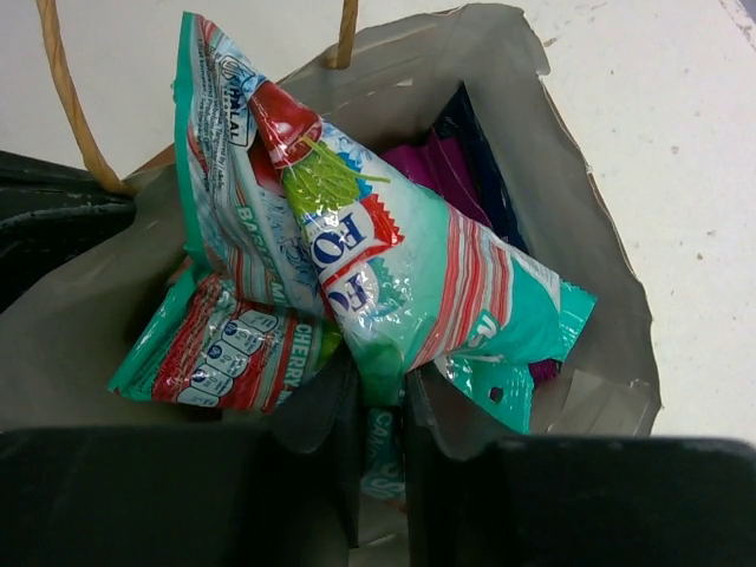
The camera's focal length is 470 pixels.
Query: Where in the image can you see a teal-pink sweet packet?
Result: 390,278
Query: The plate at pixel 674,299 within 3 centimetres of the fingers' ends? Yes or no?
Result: Not visible.
